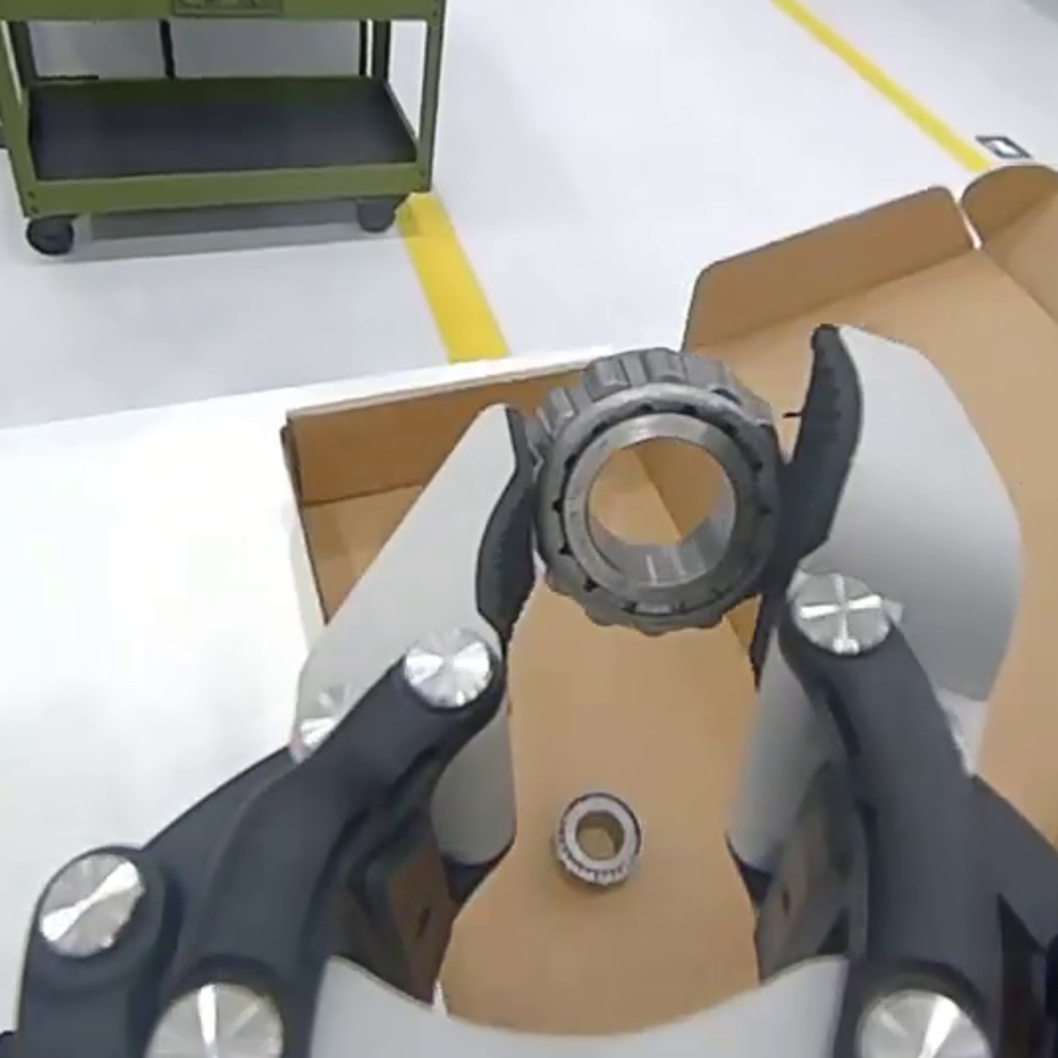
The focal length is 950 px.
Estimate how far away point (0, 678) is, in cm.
42.5
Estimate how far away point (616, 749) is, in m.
0.439
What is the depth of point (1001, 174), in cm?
52.4
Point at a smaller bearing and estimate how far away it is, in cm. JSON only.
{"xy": [603, 833], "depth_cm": 41.3}
